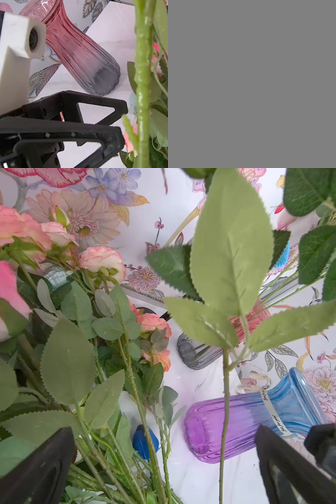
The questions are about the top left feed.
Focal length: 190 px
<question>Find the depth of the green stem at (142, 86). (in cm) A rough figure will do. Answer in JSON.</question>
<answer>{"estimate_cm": 7}</answer>
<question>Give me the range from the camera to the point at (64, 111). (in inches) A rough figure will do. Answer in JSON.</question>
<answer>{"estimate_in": 9}</answer>
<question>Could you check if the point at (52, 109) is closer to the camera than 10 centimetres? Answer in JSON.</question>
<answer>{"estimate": false}</answer>
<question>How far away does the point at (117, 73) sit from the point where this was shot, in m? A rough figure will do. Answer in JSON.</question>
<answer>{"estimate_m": 0.45}</answer>
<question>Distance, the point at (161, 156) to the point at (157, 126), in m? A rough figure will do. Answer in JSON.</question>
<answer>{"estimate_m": 0.05}</answer>
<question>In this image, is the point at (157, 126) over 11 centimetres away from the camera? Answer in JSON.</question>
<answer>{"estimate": true}</answer>
